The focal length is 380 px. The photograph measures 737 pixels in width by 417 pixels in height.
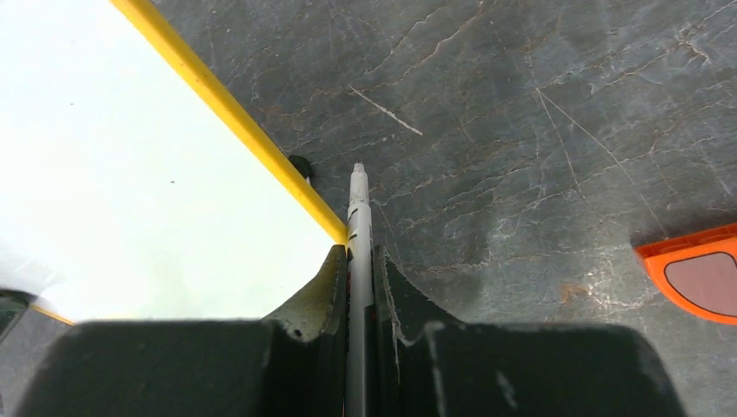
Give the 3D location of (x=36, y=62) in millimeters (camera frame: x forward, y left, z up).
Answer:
(109, 97, 43)

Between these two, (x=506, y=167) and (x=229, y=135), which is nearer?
(x=229, y=135)

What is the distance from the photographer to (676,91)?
0.190m

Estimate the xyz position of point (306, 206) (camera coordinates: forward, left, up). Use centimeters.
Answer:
(13.8, 2.2, 0.1)

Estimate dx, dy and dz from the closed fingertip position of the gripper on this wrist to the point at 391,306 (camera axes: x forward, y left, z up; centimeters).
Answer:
(-6.5, -0.7, -0.5)

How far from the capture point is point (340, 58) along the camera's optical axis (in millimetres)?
280

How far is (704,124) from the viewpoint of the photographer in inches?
7.32

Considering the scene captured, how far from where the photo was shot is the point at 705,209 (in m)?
0.188

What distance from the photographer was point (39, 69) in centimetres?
11.1

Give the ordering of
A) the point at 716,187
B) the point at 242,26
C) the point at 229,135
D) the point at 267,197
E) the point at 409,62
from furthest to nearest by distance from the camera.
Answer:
the point at 242,26
the point at 409,62
the point at 716,187
the point at 267,197
the point at 229,135

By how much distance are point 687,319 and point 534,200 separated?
9.7 cm

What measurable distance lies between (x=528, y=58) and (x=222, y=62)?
0.845ft

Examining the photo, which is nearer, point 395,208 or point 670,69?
point 670,69

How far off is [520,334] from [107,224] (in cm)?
20.8

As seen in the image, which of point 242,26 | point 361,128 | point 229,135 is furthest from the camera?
point 242,26

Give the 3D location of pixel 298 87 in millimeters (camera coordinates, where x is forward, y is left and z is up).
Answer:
(299, 54, 98)

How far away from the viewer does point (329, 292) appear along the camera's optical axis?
0.308 ft

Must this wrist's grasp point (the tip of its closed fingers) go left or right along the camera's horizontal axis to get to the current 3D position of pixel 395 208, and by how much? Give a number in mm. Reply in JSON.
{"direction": "right", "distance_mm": 21}

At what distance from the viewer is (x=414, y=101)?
255 mm

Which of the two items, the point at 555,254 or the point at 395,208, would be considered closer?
the point at 555,254

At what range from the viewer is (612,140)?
0.204m

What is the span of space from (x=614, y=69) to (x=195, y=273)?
10.10 inches

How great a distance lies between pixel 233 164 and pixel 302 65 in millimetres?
191

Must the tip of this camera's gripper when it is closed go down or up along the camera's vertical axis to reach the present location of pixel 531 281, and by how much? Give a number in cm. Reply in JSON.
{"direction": "down", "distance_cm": 2.7}

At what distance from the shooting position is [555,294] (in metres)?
0.223

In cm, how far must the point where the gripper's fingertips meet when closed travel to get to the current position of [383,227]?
12.4

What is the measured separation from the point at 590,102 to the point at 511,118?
42 mm
